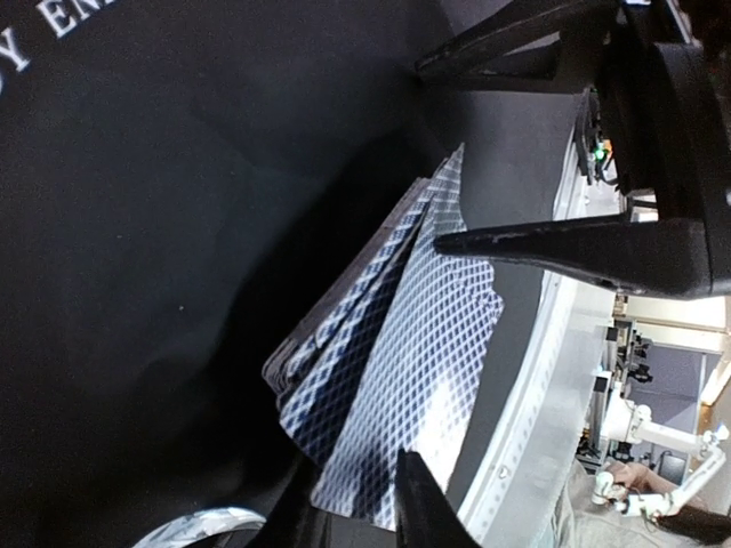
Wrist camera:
- how far is it the backs at [388, 365] to pixel [360, 105]
Answer in centimetres. Format: JSON
- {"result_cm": 7.4}
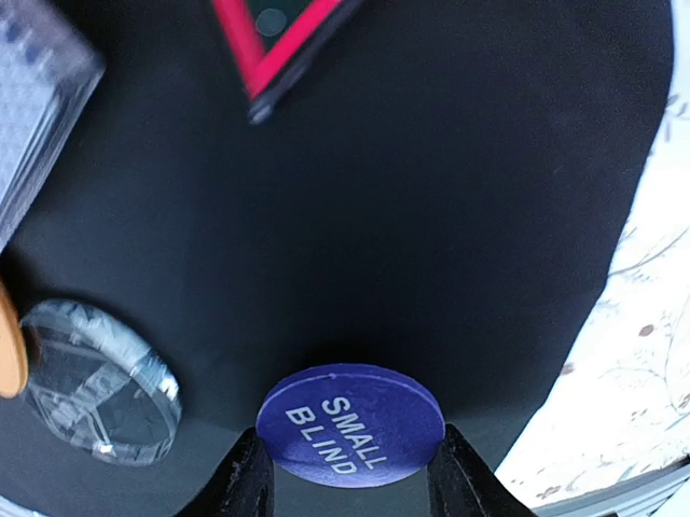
- how far is it the red-edged black triangle marker at [286, 32] to the purple disc at [350, 425]
Answer in centimetres. Format: JSON
- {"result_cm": 8.0}
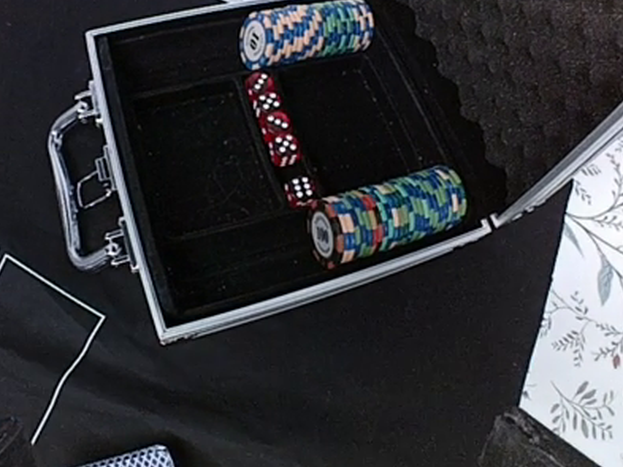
- how far is it pixel [319, 312] to pixel [401, 250]
Answer in centimetres. Format: JSON
- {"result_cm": 5.9}
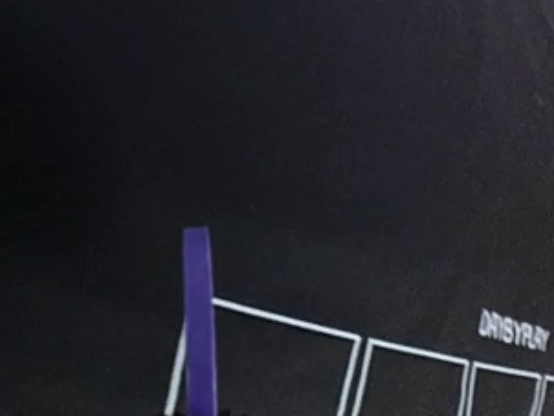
- how far is it the purple disc at [199, 327] to pixel [514, 383]
Answer in centimetres. Format: JSON
- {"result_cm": 25.2}
